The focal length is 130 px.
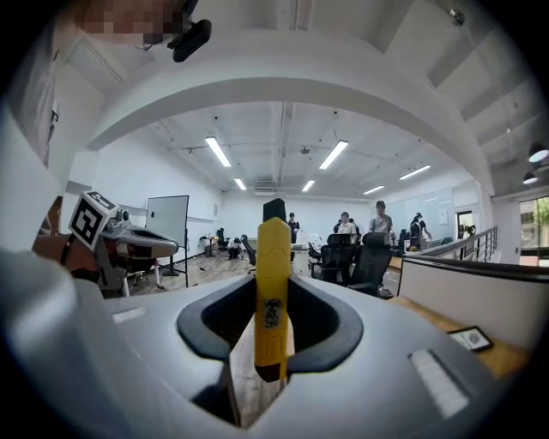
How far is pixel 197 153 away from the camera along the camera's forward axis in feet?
11.565

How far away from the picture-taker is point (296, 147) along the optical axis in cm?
365.3

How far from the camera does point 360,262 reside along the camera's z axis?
134.8cm

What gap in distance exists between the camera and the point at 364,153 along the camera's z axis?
11.814ft

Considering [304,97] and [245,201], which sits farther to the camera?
[245,201]

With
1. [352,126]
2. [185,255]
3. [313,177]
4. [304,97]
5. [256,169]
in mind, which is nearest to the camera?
[304,97]

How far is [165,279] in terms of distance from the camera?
227.9 cm

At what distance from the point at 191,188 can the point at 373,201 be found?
8.164m

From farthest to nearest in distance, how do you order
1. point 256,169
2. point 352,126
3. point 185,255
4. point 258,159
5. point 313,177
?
1. point 313,177
2. point 256,169
3. point 258,159
4. point 352,126
5. point 185,255

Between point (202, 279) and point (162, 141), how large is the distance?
3.646 metres

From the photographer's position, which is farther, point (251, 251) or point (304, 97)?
point (251, 251)

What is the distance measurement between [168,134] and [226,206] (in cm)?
414.4

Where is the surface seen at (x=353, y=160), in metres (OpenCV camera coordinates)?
(2.920, -2.042, 4.100)

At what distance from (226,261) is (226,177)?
354.6 centimetres

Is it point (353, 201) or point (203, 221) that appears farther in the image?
point (353, 201)

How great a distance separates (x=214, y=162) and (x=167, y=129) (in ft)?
6.476

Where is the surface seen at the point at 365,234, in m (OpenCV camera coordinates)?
(1.119, 0.218, 1.383)

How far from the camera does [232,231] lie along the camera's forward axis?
6077 mm

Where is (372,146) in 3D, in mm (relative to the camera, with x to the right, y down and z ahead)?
(3074, -2193, 3175)

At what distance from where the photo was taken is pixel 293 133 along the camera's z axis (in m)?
3.087

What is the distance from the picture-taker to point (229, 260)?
453.5 centimetres

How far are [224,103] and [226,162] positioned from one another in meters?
2.633

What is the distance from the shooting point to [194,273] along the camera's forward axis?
291.5cm
